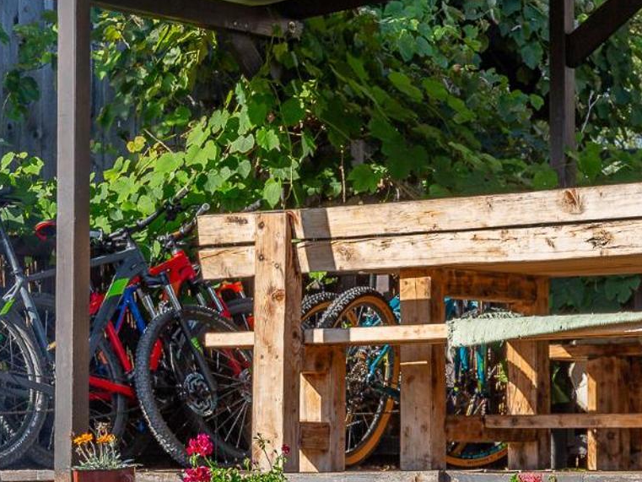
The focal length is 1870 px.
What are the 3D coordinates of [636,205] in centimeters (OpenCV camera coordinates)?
(119, -13, 703)

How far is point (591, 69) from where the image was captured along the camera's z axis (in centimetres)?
1516

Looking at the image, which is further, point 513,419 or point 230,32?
point 230,32

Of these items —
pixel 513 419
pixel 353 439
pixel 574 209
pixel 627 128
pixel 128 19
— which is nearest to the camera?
pixel 574 209

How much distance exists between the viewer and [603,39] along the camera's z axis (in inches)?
421

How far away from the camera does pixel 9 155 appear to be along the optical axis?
11.3m

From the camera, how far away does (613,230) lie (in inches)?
280

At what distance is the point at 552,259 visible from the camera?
7325 millimetres

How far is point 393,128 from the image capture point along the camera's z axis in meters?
11.4

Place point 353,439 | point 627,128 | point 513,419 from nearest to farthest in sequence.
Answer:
point 513,419, point 353,439, point 627,128

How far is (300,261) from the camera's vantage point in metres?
8.02

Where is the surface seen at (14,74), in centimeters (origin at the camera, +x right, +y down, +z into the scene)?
(-249, -135, 1530)

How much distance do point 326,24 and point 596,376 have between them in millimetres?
3573

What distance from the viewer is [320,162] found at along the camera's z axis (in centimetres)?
1142

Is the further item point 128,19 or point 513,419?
point 128,19

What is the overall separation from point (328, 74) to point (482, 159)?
1.10m

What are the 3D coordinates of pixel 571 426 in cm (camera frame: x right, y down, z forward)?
(111, 83, 830)

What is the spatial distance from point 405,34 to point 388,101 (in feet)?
2.90

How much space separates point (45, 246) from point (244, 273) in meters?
2.19

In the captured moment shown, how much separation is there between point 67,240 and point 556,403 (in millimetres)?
3466

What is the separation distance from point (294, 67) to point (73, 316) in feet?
13.2

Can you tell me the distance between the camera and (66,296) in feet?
25.9

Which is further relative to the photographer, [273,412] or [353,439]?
[353,439]
